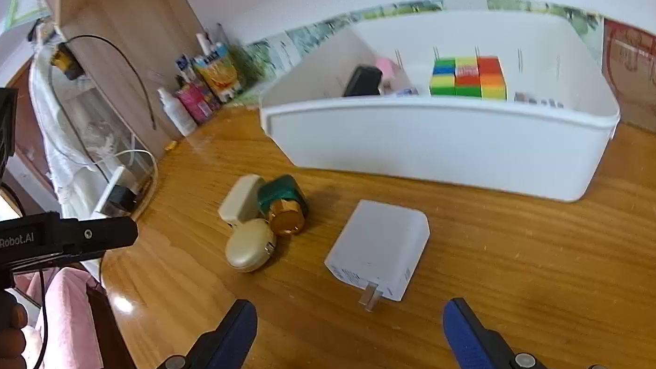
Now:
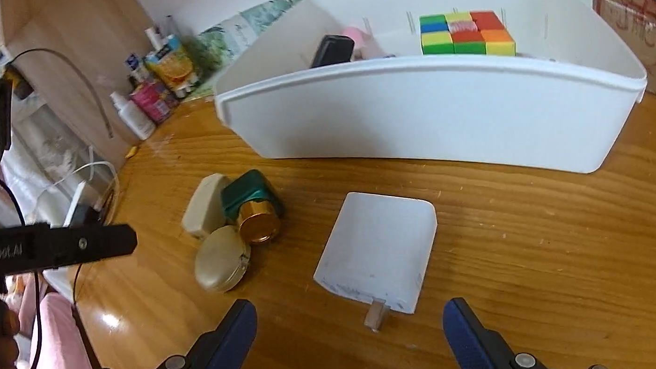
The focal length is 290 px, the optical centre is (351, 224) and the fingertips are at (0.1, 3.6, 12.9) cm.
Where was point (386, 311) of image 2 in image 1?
[378, 296]
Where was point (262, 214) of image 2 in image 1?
[291, 211]
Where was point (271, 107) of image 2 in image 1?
[307, 126]
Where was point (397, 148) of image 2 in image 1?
[406, 170]
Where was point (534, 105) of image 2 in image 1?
[517, 140]
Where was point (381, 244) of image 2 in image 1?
[380, 241]
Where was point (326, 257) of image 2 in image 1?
[336, 250]
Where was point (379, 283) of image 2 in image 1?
[374, 270]
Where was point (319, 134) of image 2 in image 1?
[344, 153]
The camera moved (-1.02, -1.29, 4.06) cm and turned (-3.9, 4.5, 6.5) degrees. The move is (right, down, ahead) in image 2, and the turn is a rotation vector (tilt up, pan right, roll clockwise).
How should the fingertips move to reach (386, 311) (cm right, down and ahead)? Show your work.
Same point in image 1: (378, 296)
Lens distortion: small
With the camera's turn undone = (378, 296) rotated by (3.9, -4.5, -6.5) degrees = (362, 273)
Disparity in y = 273 - 311 = -38 px
Pixels from centre = 273 - 224 = 49 px
Depth = (focal length * move down - pixels from centre * move ahead) / disparity = (290 * (-1.29) - 49 * 4.06) / (-38) = (-374.1 - 198.94) / (-38) = -573.04 / (-38) = 15.1 cm
Right of the camera: about 1.9 cm
Down from the camera: about 4.7 cm
Offset = (right, down, depth) - fingertips = (1.9, 4.7, 15.1) - (0.1, 3.6, 12.9) = (1.8, 1.1, 2.2) cm
Between the fingers? no
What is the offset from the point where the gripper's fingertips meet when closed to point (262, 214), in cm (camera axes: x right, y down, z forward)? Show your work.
Same point in image 1: (291, 211)
Lens distortion: small
With the camera's turn undone = (291, 211) rotated by (3.9, -4.5, -6.5) degrees = (264, 199)
Disparity in y = 199 - 214 = -15 px
Pixels from centre = 199 - 224 = -25 px
Depth = (focal length * move down - pixels from centre * move ahead) / disparity = (290 * (-1.29) - (-25) * 4.06) / (-15) = (-374.1 - (-101.5)) / (-15) = -272.6 / (-15) = 18.2 cm
Right of the camera = (x - centre x) * depth / focal length = (262 - 351) * 18.2 / 290 = -5.6 cm
Down from the camera = (y - centre y) * depth / focal length = (214 - 224) * 18.2 / 290 = -0.6 cm
Offset = (right, down, depth) - fingertips = (-5.6, -0.6, 18.2) - (0.1, 3.6, 12.9) = (-5.7, -4.2, 5.3) cm
Between the fingers? no
